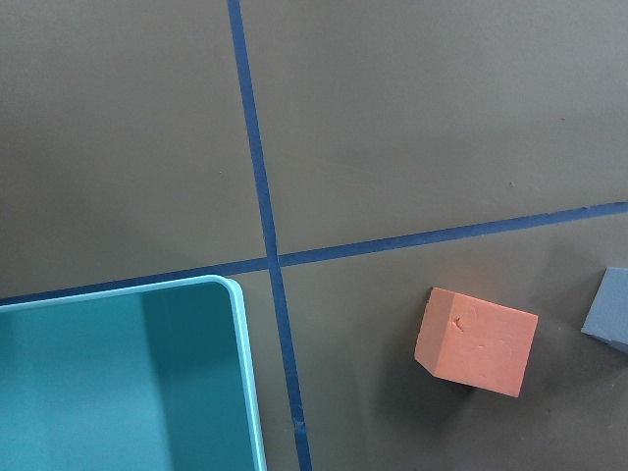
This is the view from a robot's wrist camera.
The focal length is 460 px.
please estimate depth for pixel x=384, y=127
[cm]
37.9 centimeters

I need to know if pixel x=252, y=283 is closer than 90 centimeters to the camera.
yep

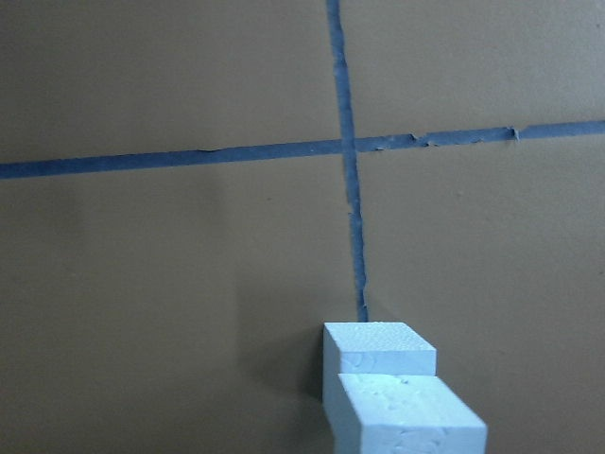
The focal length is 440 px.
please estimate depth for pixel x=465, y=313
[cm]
33.1 centimeters

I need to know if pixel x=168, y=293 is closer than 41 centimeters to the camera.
yep

